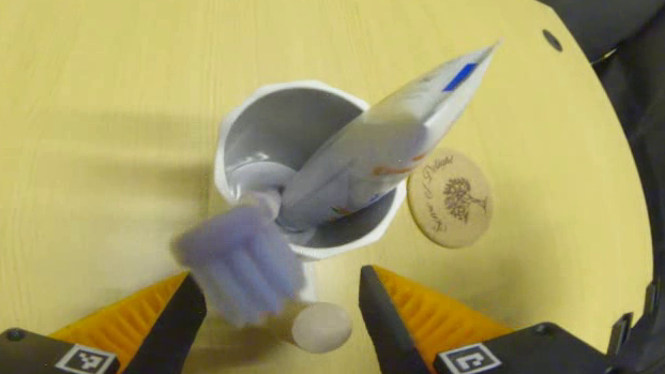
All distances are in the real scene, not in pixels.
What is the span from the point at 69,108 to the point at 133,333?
19.0 cm

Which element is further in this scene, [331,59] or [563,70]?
[563,70]

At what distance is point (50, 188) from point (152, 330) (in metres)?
0.146

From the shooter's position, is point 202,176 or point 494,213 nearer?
point 202,176

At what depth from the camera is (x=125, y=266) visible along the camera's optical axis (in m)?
0.172

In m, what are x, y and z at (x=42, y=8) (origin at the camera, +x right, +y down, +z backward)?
(-0.261, -0.172, -0.184)

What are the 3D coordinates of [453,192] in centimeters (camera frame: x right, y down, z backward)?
(10.6, 0.9, -28.8)

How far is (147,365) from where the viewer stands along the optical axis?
3.07 inches

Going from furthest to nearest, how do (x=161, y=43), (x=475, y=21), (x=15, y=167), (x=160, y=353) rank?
(x=475, y=21) > (x=161, y=43) > (x=15, y=167) > (x=160, y=353)

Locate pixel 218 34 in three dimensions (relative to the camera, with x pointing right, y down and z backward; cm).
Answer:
(-9.3, -14.2, -24.7)

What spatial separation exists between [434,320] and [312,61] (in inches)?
9.67

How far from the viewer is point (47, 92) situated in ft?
0.579

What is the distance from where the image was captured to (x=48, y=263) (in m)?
0.151

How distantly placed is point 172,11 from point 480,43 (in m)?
0.377

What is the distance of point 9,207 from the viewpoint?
0.482ft

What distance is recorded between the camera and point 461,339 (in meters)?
0.096

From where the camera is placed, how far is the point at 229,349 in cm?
19.0

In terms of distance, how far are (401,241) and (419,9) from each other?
318 millimetres

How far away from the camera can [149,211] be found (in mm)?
189

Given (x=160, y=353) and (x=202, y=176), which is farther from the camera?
(x=202, y=176)

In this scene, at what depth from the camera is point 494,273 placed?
11.07 inches

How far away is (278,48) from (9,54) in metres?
0.242

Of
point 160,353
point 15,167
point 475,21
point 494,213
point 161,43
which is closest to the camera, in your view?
point 160,353
